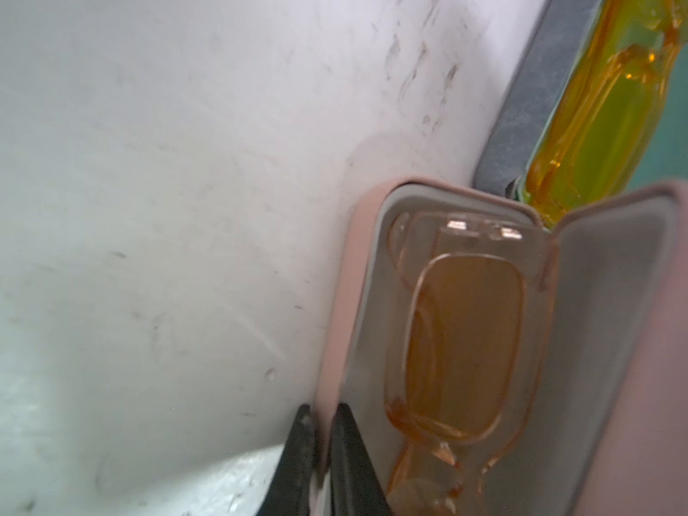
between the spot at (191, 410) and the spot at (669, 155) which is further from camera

The spot at (669, 155).

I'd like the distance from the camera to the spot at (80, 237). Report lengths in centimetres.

5.7cm.

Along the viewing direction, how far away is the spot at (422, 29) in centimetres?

9.2cm.

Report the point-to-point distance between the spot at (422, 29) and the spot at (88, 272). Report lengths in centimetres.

11.1cm.

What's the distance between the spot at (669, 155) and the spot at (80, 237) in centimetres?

20.7cm.

